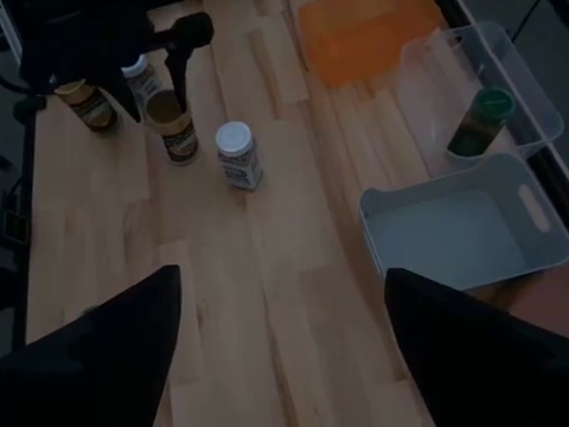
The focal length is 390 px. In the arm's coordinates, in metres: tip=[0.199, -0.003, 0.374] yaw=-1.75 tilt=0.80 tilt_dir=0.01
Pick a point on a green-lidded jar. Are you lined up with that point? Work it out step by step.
Green-lidded jar: pixel (491, 112)
Going straight down, the gripper lands at: (322, 363)
Offset right in the picture ≈ 0.208 m
Offset up in the picture ≈ 0.260 m
Picture right, in the arm's axes = (cos(yaw), sin(yaw)) = (cos(-1.75), sin(-1.75)) = (-0.178, -0.984)
Picture up, in the arm's axes = (-sin(yaw), cos(yaw)) = (0.984, -0.178)
Move = offset right × picture right + offset up × picture up = 0.208 × (-0.178, -0.984) + 0.260 × (0.984, -0.178) = (0.219, -0.251) m
Goal = tip + move = (0.199, -0.003) + (0.219, -0.251) = (0.418, -0.254) m
Distance to move = √(0.219² + (-0.251)²) = 0.333 m
Lined up (within 0.02 m)? 0.333 ≥ 0.02, so no
